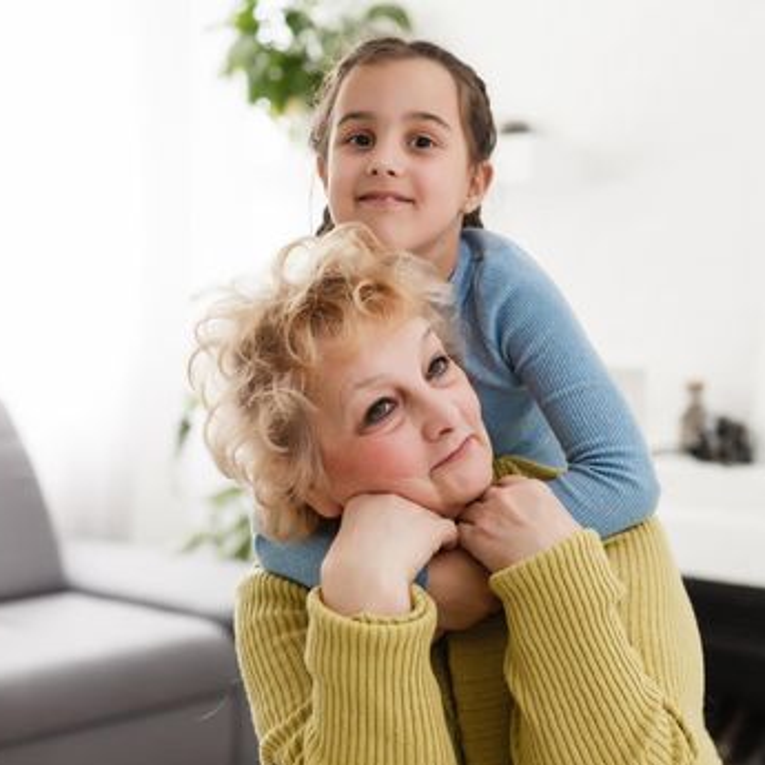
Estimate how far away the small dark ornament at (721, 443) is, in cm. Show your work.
Edge pixels: (689, 450), (754, 450)
Real size ≈ 16.5 cm
Apparent size = 754 − 689 = 65 px
Focal length ≈ 1290 px
Distance = focal length × real size / apparent size = 1290 × 16.5 / 65 = 327.5 cm
